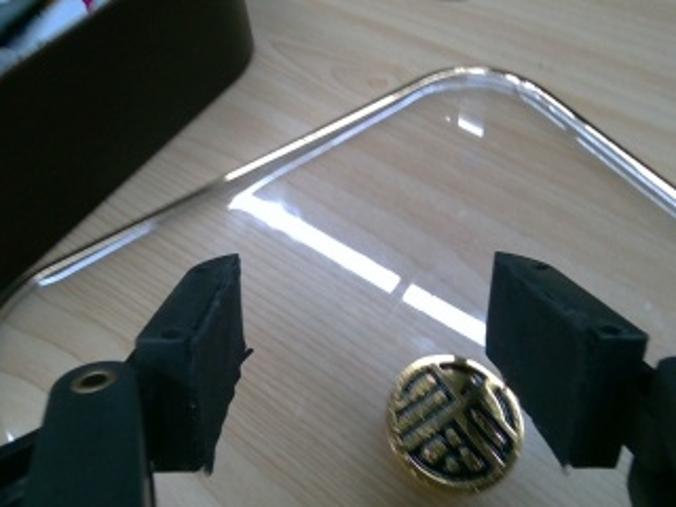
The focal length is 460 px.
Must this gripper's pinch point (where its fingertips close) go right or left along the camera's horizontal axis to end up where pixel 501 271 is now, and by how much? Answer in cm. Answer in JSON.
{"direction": "right", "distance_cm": 2.8}

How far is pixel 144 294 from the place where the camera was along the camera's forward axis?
0.165 m

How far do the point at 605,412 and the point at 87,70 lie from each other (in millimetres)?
175

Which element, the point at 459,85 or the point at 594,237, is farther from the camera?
the point at 459,85

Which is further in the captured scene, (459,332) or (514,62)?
(514,62)

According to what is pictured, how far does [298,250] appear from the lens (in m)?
0.172

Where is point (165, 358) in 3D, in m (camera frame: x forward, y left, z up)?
(0.066, 0.025, -0.015)

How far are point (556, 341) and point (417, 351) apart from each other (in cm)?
7.7

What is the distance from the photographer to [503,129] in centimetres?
19.9

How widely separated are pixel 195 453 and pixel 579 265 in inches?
5.79

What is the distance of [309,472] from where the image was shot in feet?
0.442

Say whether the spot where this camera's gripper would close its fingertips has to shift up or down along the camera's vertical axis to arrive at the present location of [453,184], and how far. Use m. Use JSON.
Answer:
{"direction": "up", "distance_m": 0.034}

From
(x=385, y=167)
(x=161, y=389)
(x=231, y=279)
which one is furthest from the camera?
(x=385, y=167)

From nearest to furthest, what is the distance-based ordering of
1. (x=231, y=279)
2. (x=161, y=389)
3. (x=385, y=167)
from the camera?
1. (x=161, y=389)
2. (x=231, y=279)
3. (x=385, y=167)

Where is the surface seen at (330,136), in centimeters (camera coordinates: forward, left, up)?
(20.1, 0.3, 5.1)

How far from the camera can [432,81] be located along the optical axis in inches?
8.50

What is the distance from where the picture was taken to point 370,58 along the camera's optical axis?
22.6cm

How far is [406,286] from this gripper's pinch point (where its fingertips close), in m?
0.055

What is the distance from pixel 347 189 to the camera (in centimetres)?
18.6

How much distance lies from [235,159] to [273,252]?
51mm

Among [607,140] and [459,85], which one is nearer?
[607,140]

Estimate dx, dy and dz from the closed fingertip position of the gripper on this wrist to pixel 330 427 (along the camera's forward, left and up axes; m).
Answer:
(0.028, 0.008, -0.047)

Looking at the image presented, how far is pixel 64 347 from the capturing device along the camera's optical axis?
0.512 feet

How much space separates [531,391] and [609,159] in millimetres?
142

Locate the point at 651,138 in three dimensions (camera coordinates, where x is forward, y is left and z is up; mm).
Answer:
(194, -131, 48)

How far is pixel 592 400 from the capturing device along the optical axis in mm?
71

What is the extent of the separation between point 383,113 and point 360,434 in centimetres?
13.6
